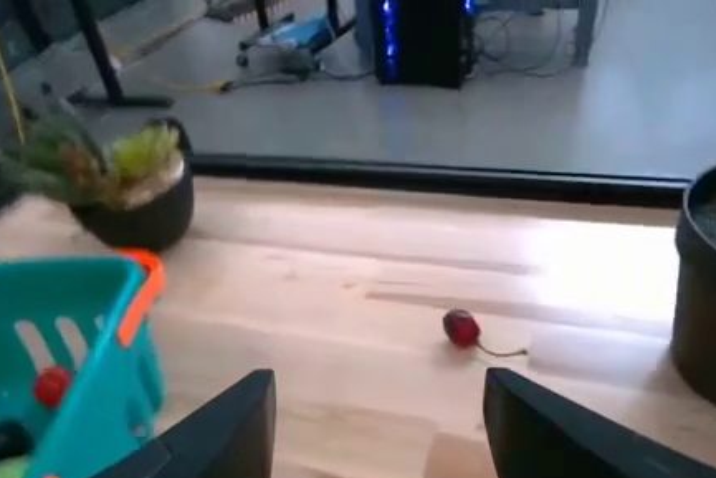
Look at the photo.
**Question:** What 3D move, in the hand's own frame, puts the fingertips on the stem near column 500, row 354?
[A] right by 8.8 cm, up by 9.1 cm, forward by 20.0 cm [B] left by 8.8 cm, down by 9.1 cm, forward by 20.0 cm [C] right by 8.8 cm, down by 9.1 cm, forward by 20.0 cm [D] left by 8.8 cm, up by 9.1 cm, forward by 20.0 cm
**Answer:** [C]

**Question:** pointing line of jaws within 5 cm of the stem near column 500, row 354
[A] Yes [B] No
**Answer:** [B]

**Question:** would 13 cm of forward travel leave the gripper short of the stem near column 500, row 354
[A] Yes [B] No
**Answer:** [A]

